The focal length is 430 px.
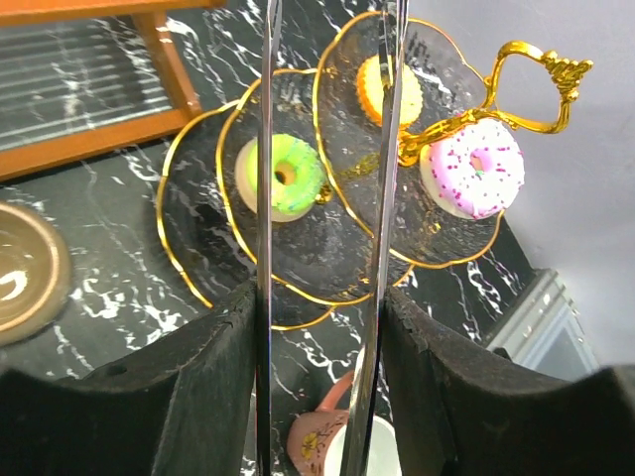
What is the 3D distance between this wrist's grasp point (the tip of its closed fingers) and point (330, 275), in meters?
0.18

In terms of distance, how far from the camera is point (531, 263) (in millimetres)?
693

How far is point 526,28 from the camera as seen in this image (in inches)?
21.19

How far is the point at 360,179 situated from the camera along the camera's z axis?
235 millimetres

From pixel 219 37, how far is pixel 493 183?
358 millimetres

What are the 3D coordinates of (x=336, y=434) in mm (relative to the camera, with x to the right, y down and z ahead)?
(16, 163, 353)

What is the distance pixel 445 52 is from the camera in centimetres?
27.9

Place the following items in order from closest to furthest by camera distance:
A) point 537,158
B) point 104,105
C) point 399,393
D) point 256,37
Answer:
point 399,393
point 104,105
point 256,37
point 537,158

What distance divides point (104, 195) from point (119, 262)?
62mm

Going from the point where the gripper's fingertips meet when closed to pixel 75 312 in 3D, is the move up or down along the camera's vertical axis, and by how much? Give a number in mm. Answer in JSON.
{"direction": "down", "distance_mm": 44}

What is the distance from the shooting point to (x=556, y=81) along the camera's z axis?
0.19 metres

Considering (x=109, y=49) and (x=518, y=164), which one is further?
(x=109, y=49)

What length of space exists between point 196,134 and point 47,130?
128 millimetres

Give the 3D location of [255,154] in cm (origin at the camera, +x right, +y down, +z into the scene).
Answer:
(-4.5, -6.2, 31.8)

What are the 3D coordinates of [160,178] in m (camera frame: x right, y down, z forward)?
(-0.151, -0.058, 0.416)

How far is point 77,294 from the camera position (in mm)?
367

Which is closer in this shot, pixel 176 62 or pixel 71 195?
pixel 71 195

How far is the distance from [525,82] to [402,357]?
57.7 centimetres

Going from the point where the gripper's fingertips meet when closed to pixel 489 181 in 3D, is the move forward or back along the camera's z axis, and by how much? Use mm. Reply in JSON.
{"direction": "forward", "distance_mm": 111}

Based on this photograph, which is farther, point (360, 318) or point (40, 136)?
point (360, 318)

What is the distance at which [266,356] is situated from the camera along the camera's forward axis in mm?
136

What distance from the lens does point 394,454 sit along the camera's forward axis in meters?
0.38

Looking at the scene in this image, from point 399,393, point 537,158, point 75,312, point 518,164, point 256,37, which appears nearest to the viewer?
point 399,393

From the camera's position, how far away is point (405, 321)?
0.348 feet

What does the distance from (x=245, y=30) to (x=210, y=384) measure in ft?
1.61

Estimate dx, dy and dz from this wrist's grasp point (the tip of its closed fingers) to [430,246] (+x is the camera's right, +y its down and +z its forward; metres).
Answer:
(0.065, -0.014, 0.100)

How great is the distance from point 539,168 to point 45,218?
0.61 m
